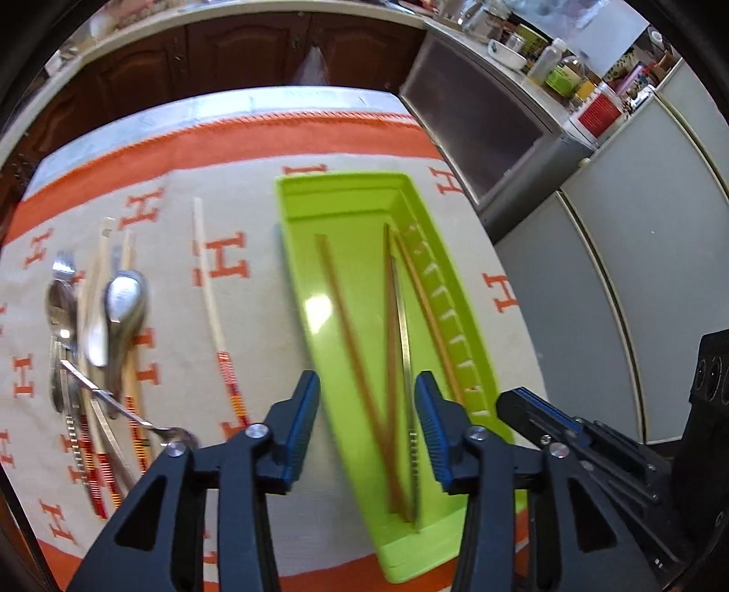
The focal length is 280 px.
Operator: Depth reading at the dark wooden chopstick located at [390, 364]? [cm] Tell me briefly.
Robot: Approximately 20.9 centimetres.
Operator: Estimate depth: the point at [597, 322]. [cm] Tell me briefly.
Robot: Looks like 40.4 centimetres.
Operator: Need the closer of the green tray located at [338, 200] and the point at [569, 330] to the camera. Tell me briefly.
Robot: the green tray located at [338, 200]
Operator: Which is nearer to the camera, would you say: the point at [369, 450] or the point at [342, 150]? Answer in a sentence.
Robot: I'd say the point at [369, 450].
